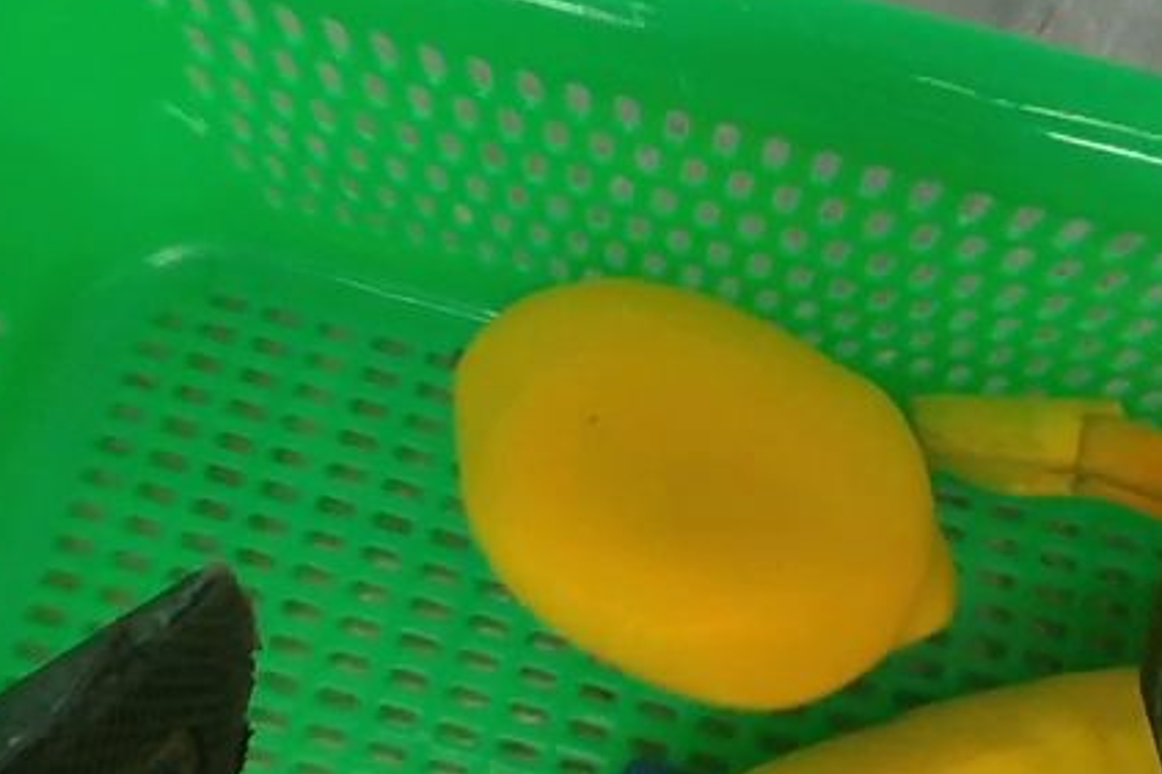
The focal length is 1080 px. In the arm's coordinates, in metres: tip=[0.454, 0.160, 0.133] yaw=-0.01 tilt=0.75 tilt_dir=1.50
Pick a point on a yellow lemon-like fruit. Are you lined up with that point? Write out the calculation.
Yellow lemon-like fruit: pixel (695, 494)
Where the gripper would land if lowered straight down: (673, 600)
Error right in the picture ~ 0.003 m
Error up in the picture ~ 0.015 m
Picture right, in the arm's axes = (cos(yaw), sin(yaw)) = (cos(-0.01), sin(-0.01)) = (1.000, -0.010)
Picture up, in the arm's axes = (-sin(yaw), cos(yaw)) = (0.010, 1.000)
Move = error right * picture right + error up * picture up = 0.003 * (1.000, -0.010) + 0.015 * (0.010, 1.000) = (0.003, 0.015) m
Goal = tip + move = (0.454, 0.160) + (0.003, 0.015) = (0.457, 0.175) m
Length of the move = sqrt(0.003**2 + 0.015**2) = 0.015 m
Lined up (within 0.02 m)? 0.015 < 0.02, so yes
